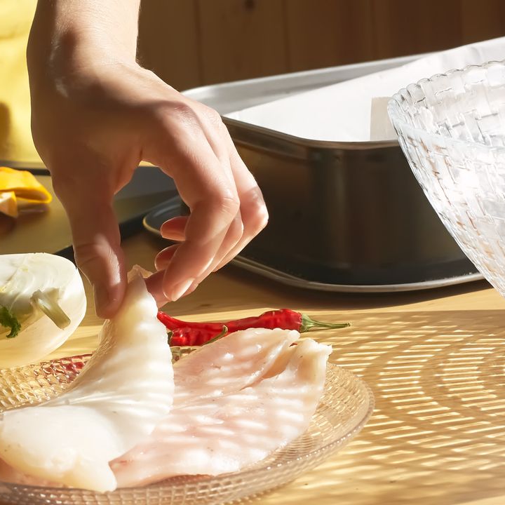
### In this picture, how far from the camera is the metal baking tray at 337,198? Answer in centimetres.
The camera is 82.0 centimetres from the metal baking tray at 337,198.

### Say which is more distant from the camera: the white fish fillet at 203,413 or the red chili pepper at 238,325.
Probably the red chili pepper.

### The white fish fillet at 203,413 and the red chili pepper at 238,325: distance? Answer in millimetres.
I'd say 153 millimetres.

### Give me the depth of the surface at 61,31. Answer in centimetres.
Approximately 74.9 centimetres.

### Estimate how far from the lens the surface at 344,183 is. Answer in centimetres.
Approximately 81.5 centimetres.

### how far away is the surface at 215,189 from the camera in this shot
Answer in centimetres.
66.8 centimetres from the camera.

